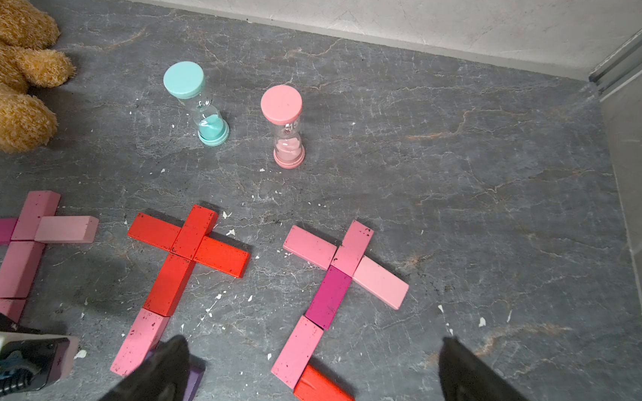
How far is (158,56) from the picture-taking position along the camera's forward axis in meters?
0.421

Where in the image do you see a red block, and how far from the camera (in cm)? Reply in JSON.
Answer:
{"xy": [325, 396], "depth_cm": 25.3}

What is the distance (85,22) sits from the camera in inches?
17.67

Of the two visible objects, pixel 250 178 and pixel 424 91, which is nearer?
pixel 250 178

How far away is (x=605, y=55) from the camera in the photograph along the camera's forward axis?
0.419m

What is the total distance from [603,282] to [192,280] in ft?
1.618

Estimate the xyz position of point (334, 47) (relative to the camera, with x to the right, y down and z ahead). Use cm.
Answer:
(2.3, -24.3, 43.4)

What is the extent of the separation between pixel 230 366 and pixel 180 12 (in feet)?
1.792

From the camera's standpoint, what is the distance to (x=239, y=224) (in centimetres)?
32.4

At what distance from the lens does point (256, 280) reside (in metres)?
0.300

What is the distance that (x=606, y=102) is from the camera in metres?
0.429

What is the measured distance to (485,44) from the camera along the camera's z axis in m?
0.439

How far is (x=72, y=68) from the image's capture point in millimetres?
402

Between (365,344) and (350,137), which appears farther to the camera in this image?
(350,137)

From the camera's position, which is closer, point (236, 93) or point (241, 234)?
point (241, 234)

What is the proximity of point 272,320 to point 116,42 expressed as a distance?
503 millimetres

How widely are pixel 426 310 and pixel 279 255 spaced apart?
7.23 inches

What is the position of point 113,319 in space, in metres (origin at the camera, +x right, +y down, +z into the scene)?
(-0.236, 0.126, 0.283)
